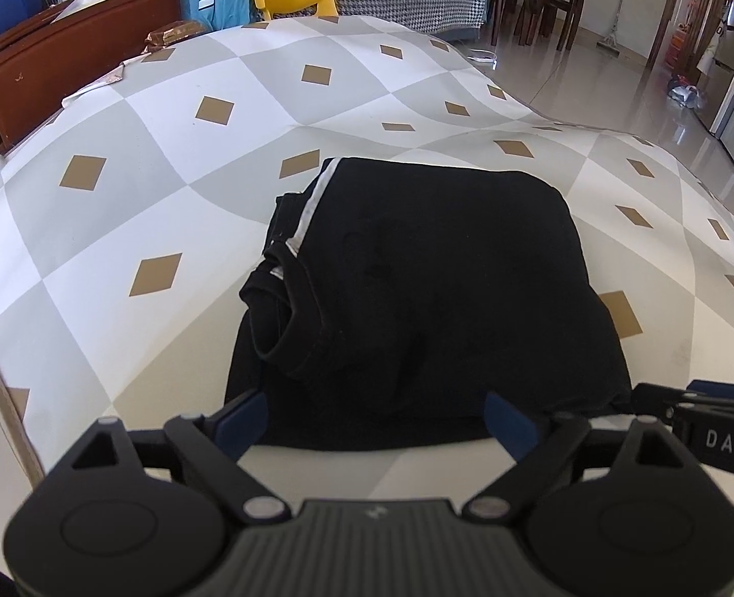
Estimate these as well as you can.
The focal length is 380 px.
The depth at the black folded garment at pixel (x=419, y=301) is 22.8 centimeters.
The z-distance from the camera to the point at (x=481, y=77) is 72.0 centimeters.
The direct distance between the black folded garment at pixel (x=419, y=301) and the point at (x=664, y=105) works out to 323.0 centimeters.
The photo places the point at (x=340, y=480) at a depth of 17.8 centimeters.
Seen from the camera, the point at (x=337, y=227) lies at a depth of 25.8 centimeters.
